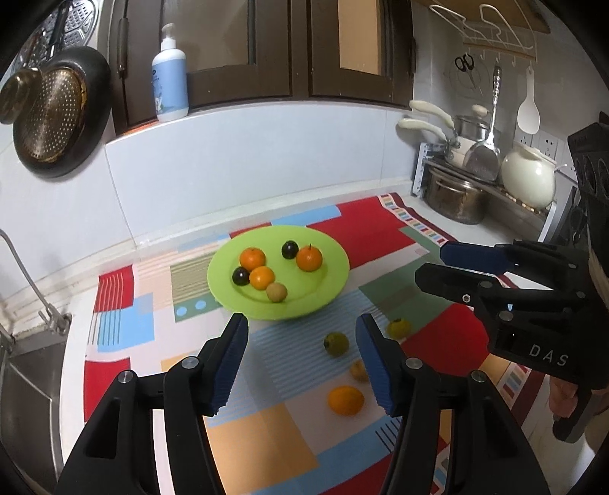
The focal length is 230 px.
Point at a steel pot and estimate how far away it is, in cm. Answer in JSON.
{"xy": [455, 198], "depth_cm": 47.9}
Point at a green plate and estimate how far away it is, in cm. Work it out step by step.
Pixel: (311, 291)
Endpoints: (208, 282), (348, 263)
Span in pixels = √((348 − 208)² + (282 − 263)²) = 141 px
Actual span ≈ 21.5 cm
Distance = focal length × actual span ÷ span in pixels = 230 × 21.5 ÷ 141 = 35.1 cm
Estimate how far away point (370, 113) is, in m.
0.44
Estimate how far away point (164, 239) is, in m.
0.38
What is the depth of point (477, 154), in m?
0.40
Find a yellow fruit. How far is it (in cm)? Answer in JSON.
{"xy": [345, 401], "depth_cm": 18.7}
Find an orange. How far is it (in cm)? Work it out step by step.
Pixel: (261, 277)
Endpoints: (252, 285), (270, 269)
Span in pixels = √((270 − 252)² + (285 − 269)²) = 24 px
Actual span ≈ 3.5 cm
Distance = focal length × actual span ÷ span in pixels = 230 × 3.5 ÷ 24 = 33.5 cm
